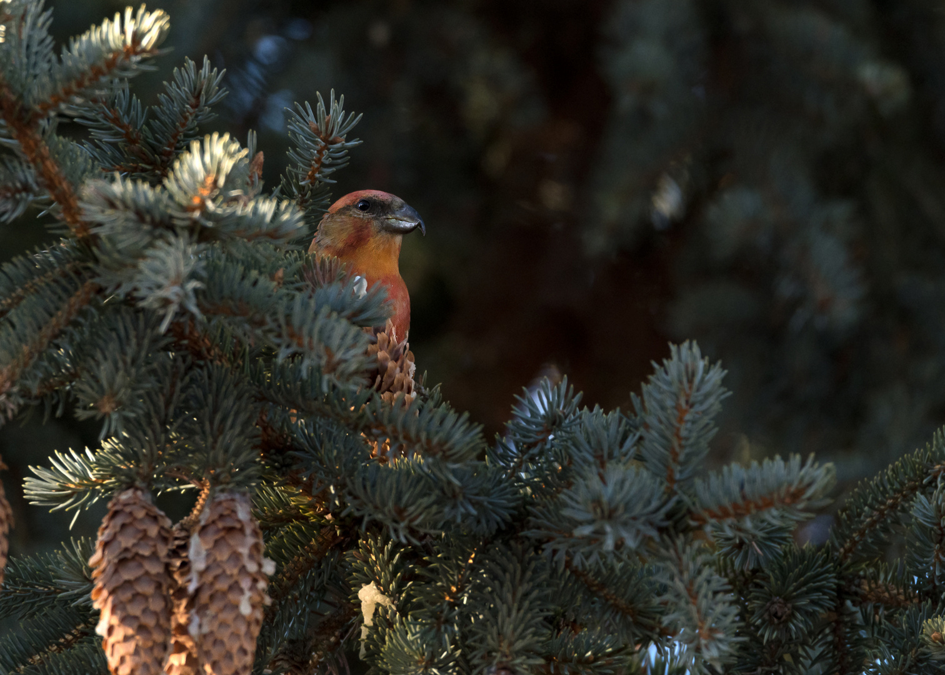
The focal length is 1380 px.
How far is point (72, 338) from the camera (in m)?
0.398
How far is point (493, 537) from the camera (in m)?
0.440
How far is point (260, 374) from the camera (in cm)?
42.9
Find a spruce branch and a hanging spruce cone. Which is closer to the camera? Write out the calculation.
Spruce branch: at (679, 414), depth ≈ 39.9 cm
Hanging spruce cone: at (392, 365), depth ≈ 48.6 cm
Compare the depths: 39.9 < 48.6
Answer: spruce branch
